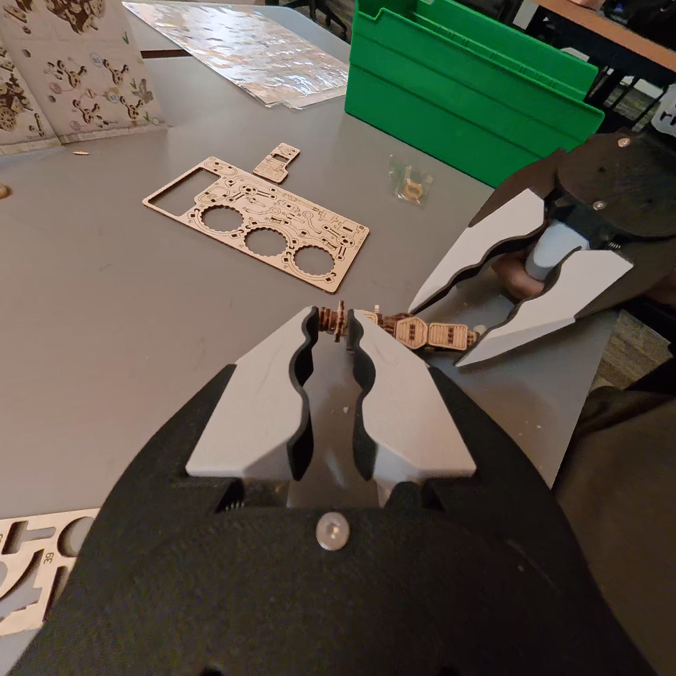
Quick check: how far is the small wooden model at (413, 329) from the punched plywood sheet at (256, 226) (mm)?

158 mm.

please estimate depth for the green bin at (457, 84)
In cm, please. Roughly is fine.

30 cm.

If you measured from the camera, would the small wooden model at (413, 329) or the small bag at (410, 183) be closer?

The small wooden model.

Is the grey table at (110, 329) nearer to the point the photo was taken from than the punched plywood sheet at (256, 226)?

Yes.

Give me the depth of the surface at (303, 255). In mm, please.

233 mm.

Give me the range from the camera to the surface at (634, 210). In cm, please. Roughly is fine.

15 cm.

